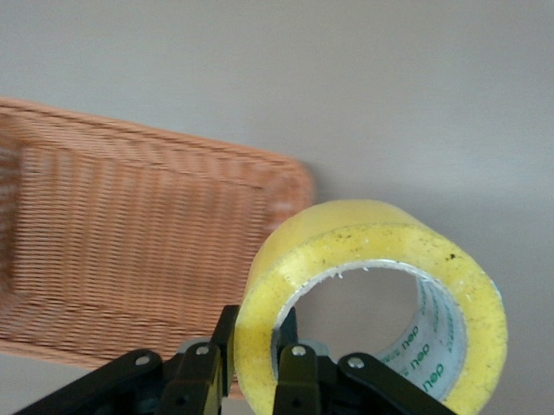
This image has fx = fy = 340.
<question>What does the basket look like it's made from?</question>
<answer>Woven wicker or a similar material</answer>
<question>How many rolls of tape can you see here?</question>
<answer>There is one roll of tape.</answer>
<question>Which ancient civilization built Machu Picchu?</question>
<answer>The Inca</answer>
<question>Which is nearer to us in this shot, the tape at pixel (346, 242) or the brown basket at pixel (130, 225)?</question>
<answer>tape</answer>
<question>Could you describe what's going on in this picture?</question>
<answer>A black gripper is at the bottom of the view, with a large roll of yellow tape right at its jaws. Behind it, a brown woven basket that looks empty sits on a plain grey surface.</answer>
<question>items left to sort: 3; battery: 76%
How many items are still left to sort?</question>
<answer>3 items</answer>
